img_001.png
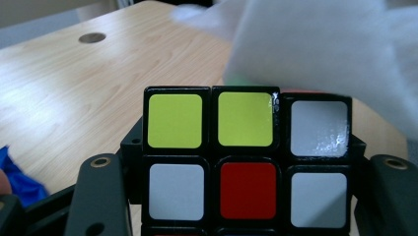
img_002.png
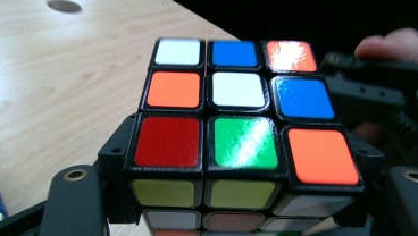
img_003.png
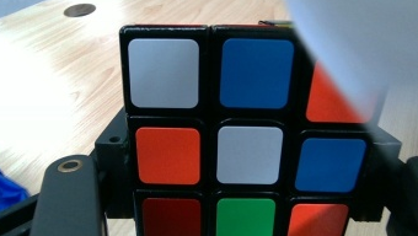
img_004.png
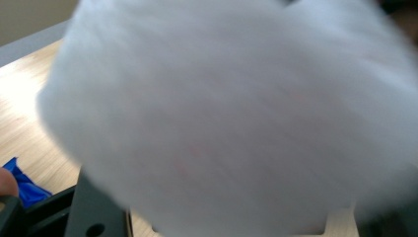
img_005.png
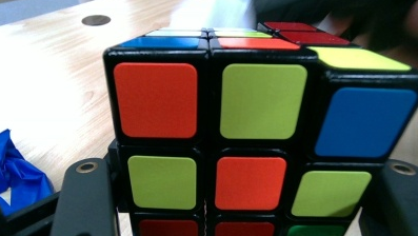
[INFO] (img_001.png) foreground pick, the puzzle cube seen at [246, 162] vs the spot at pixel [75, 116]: the puzzle cube seen at [246, 162]
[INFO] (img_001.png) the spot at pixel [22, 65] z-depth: 13 inches
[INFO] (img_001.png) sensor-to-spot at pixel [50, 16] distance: 56 inches
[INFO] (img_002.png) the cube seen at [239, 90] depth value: 3 inches
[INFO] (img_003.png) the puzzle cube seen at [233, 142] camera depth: 3 inches
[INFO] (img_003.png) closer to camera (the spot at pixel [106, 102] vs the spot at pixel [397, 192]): the spot at pixel [397, 192]
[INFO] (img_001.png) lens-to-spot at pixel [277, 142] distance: 3 inches
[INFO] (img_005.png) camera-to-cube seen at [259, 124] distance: 2 inches
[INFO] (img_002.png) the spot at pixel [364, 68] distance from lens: 6 inches
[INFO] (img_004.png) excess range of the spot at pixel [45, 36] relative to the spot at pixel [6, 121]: 43 inches
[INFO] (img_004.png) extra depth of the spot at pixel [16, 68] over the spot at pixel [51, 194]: 7 inches
